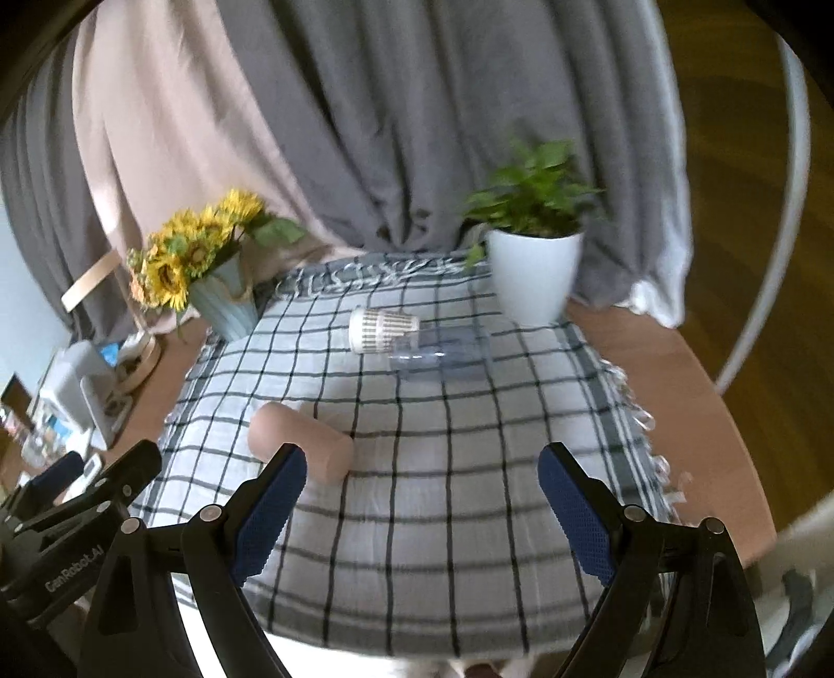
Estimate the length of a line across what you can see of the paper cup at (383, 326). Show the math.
Actual span ≈ 5.8 cm
Endpoints: (381, 352), (385, 310)
Span in pixels = √((385 - 381)² + (352 - 310)²) = 42 px
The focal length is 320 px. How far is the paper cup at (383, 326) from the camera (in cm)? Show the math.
Depth = focal length × actual span / span in pixels = 320 × 5.8 / 42 = 44.2 cm
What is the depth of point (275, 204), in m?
0.52
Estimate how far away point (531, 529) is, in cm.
25.9
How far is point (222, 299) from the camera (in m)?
0.49
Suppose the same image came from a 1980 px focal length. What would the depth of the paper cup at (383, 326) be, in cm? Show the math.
Depth = focal length × actual span / span in pixels = 1980 × 5.8 / 42 = 273.4 cm
